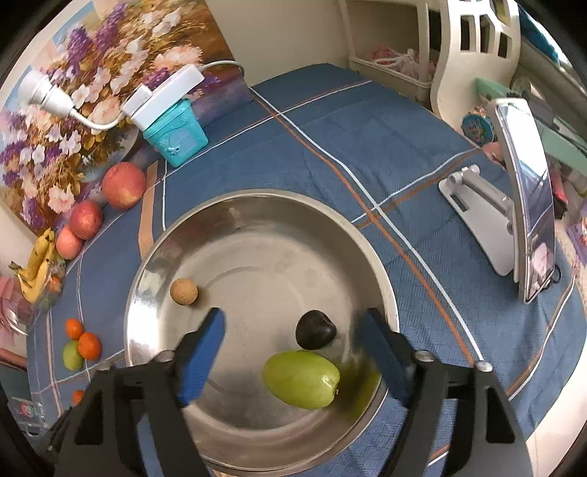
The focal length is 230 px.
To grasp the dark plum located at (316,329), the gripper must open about 1 in.
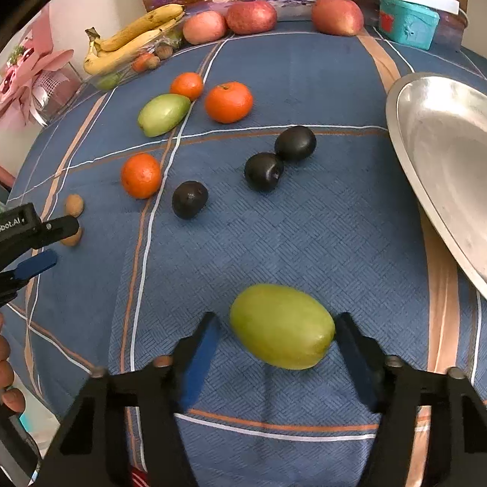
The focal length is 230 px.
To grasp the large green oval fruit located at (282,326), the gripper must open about 2 in.
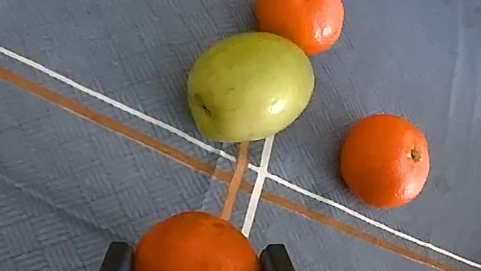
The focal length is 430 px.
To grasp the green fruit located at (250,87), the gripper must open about 2 in.
